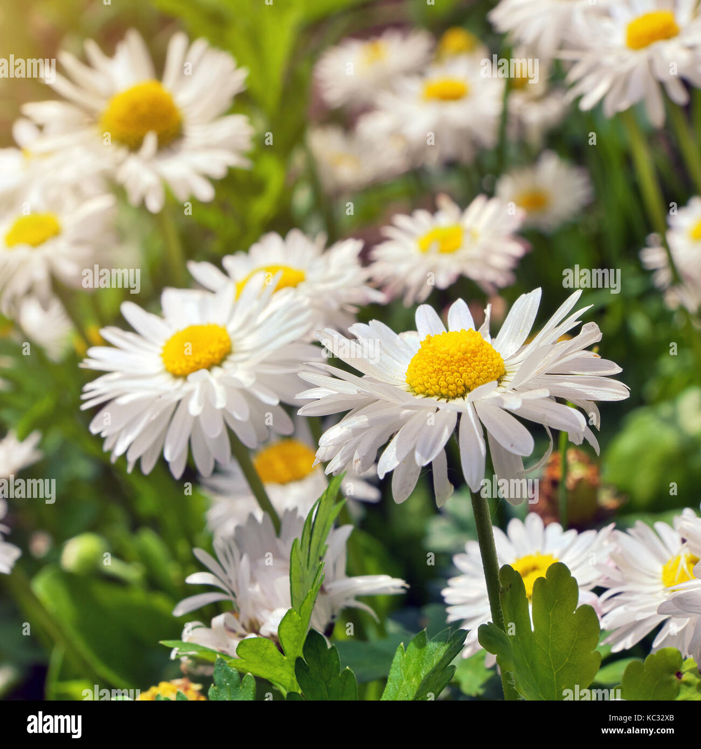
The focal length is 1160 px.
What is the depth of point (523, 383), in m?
0.175
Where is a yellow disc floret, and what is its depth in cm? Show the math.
Location: (453, 365)
Edges: (406, 375), (500, 354)
Size in the image = √((500 − 406)² + (375 − 354)²) = 96 px
Real size ≈ 1.5 cm
Depth = focal length × real size / size in the image = 1160 × 1.5 / 96 = 18.1 cm
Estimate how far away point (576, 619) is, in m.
0.172
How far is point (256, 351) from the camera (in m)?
0.219
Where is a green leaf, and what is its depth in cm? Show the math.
Location: (548, 635)
Edges: (507, 564), (563, 698)
Size in the image = √((563 − 507)² + (698 − 564)²) = 145 px
Real size ≈ 2.1 cm
Depth = focal length × real size / size in the image = 1160 × 2.1 / 145 = 16.8 cm
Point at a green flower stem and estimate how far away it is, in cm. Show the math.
Location: (491, 574)
Edges: (478, 493), (510, 698)
Size in the image = √((510 − 478)² + (698 − 493)²) = 207 px
Real size ≈ 3.2 cm
Depth = focal length × real size / size in the image = 1160 × 3.2 / 207 = 17.9 cm
